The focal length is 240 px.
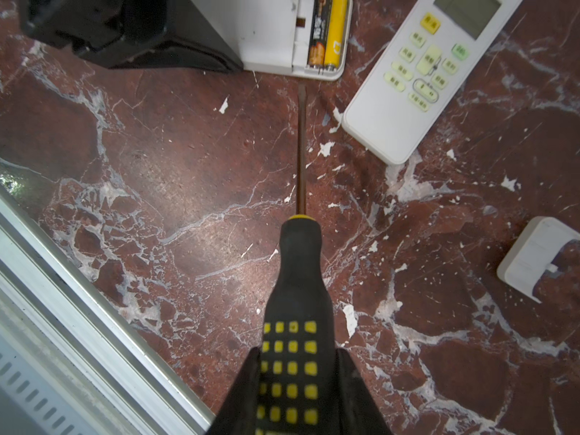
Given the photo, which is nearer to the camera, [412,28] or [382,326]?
[412,28]

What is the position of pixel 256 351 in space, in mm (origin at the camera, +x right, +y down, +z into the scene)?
(-11, 40, 78)

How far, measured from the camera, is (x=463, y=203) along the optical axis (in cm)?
18.8

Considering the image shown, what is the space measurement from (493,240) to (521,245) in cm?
1.7

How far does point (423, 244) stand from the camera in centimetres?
19.4

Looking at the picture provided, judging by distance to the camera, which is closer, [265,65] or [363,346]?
[265,65]

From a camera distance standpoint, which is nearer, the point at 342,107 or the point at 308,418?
the point at 308,418

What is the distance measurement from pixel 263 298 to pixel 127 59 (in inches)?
6.76

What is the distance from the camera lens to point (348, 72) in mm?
180

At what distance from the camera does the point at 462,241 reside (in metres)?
0.192

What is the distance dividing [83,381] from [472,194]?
1.203ft

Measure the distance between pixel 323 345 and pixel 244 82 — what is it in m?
0.178

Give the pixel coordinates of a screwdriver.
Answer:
(297, 320)

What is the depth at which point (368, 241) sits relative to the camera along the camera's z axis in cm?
19.6

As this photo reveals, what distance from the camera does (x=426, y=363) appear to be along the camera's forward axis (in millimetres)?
207

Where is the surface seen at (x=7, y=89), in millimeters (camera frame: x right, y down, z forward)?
(-220, -94, 197)

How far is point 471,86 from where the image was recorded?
177 millimetres

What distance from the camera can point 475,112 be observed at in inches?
7.05
